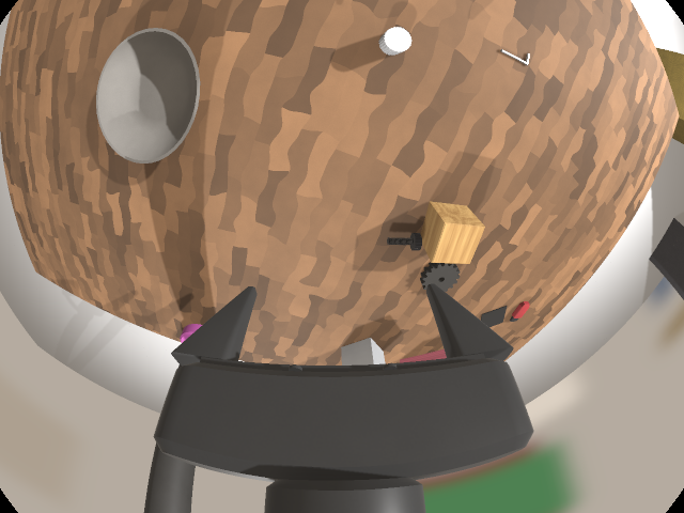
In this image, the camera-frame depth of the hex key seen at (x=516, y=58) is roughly 0.149 metres.
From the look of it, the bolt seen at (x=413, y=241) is 0.263 metres from the camera.
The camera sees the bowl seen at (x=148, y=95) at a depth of 0.159 metres.
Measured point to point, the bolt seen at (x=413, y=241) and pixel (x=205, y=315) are 0.314 metres apart.
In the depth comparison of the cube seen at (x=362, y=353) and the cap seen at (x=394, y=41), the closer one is the cap.
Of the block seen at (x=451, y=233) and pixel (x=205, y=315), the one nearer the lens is the block seen at (x=451, y=233).
